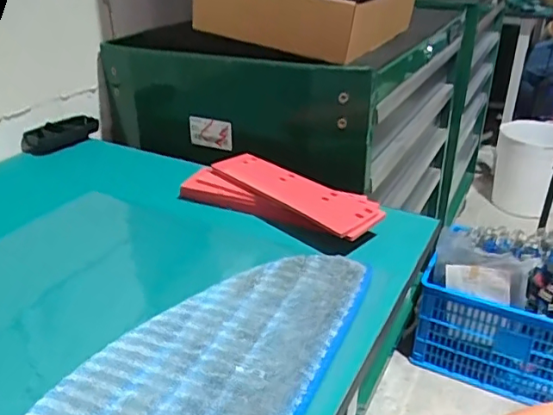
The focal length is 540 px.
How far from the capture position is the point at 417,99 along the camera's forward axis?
4.146 ft

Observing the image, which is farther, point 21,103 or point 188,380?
point 21,103

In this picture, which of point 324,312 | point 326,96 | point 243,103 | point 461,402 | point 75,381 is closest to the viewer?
point 75,381

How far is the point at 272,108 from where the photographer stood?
883mm

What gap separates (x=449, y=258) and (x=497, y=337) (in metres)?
0.218

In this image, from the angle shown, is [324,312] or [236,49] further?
[236,49]

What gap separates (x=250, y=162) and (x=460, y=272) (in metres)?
0.784

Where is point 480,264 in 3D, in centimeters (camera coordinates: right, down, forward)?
(48.0, 13.5, 127.7)

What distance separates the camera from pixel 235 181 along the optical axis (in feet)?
2.167

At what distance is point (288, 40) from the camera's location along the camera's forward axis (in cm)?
89.5

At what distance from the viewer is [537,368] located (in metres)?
1.303

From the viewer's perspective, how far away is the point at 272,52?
0.808 m

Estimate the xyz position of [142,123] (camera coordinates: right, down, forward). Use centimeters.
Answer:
(-22.4, -14.0, 90.6)

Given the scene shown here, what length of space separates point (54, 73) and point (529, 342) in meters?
1.166

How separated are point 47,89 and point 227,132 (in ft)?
0.983

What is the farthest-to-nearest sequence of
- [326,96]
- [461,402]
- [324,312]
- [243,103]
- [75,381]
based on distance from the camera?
[461,402], [243,103], [326,96], [324,312], [75,381]

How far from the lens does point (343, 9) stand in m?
0.710

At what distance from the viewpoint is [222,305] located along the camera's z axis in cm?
46.8

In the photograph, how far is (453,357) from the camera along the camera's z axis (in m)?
1.406

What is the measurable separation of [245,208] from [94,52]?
17.51 inches

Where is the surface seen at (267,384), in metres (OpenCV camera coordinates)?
(-0.007, 0.128, 0.391)

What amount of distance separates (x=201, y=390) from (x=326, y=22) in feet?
1.856

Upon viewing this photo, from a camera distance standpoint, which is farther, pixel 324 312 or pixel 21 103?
pixel 21 103
